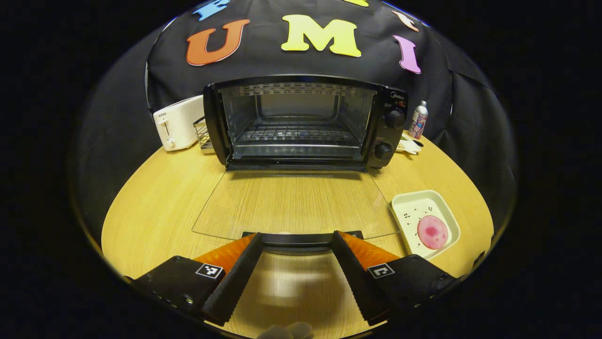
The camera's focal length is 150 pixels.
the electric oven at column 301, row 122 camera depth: 39.2 cm
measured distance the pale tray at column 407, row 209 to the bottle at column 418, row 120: 46.2 cm
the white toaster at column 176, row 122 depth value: 28.4 cm
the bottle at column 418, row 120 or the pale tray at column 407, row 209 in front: the pale tray
